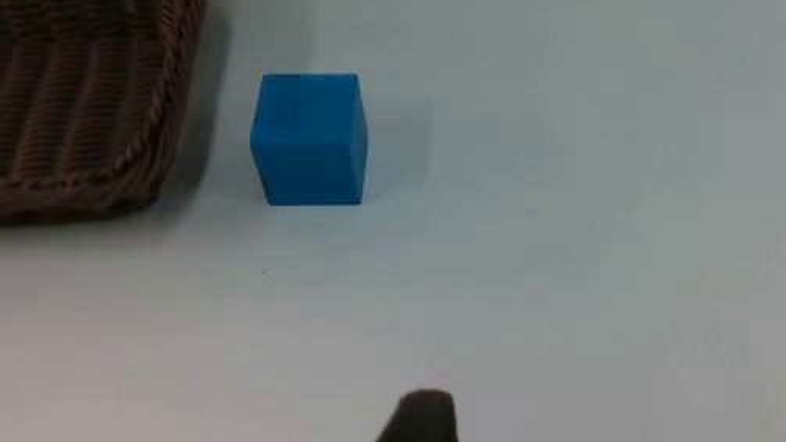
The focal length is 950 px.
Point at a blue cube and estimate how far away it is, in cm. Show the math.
Position in the image: (310, 139)
Endpoints: (309, 74), (309, 205)
Size in the image = 205 − 74 = 131 px
Real size ≈ 6.8 cm
Depth = focal length × real size / size in the image = 950 × 6.8 / 131 = 49.3 cm
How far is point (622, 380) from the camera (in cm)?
43.4
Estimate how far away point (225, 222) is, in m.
0.494
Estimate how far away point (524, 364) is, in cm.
43.9
